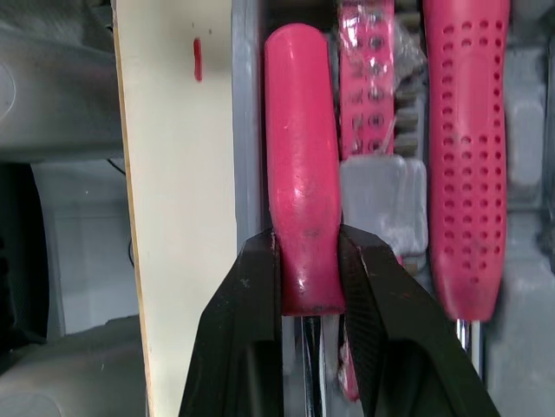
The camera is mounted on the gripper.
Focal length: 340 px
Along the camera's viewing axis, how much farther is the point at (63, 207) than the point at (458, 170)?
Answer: 692 mm
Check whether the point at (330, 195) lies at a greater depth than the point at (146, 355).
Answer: no
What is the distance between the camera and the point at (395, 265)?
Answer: 71 mm
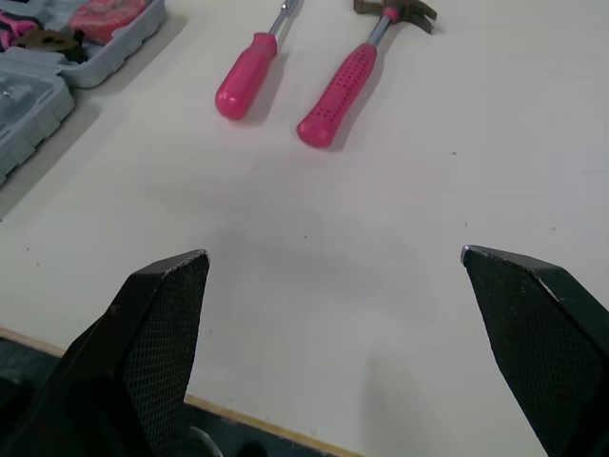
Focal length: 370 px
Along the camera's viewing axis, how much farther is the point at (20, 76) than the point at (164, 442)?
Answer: 192 mm
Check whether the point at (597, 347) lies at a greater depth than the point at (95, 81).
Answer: no
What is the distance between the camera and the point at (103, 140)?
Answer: 245 mm
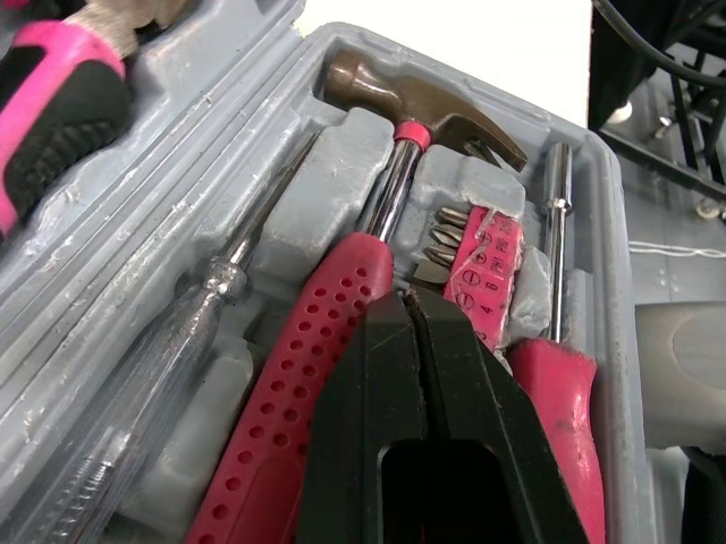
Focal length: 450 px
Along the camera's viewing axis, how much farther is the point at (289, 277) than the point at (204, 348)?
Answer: 21 mm
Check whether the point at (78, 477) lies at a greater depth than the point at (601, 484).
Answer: no
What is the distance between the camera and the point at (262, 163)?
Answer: 117 mm
